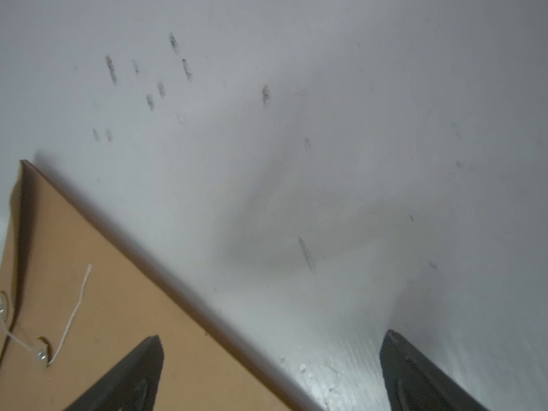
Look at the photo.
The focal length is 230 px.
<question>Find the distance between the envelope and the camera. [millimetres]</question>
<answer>151</answer>
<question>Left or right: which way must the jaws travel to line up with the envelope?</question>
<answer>left</answer>
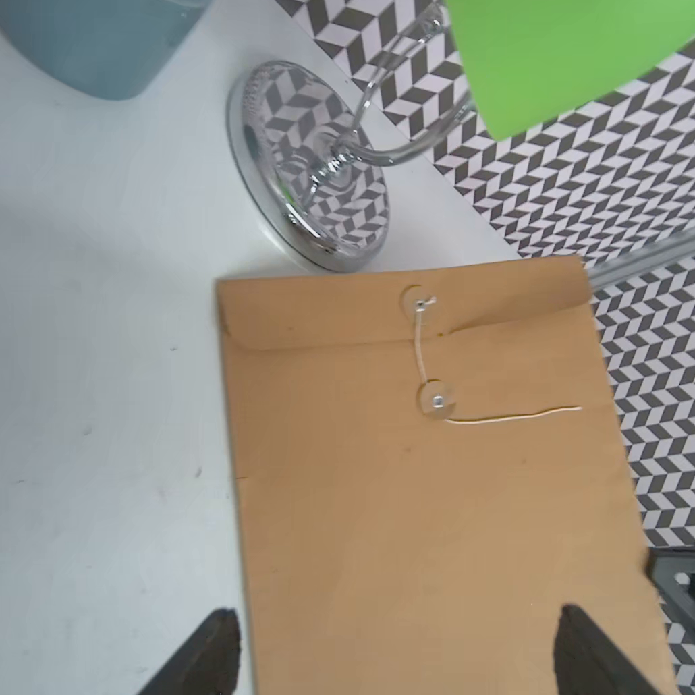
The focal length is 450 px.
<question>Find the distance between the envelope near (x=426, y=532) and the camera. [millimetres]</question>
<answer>260</answer>
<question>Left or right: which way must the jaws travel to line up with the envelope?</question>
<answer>right</answer>
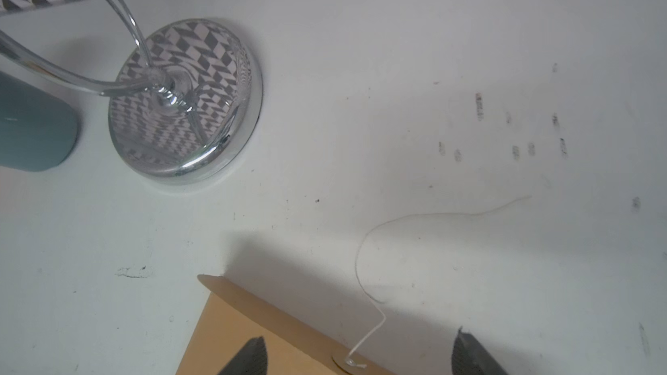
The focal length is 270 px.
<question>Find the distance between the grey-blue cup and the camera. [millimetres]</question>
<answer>235</answer>
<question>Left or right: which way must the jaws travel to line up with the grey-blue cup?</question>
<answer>left</answer>
